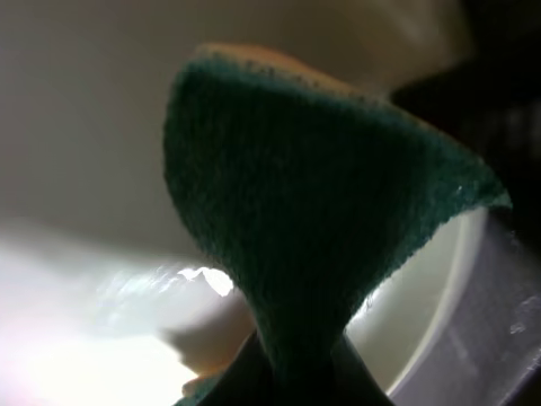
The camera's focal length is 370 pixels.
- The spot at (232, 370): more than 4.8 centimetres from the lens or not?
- Yes
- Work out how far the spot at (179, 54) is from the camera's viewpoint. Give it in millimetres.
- 85 millimetres
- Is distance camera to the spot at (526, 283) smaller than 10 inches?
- Yes
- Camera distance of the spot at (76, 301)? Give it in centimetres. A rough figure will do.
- 10 centimetres
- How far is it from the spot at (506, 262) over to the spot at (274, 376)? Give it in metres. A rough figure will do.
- 0.11 metres
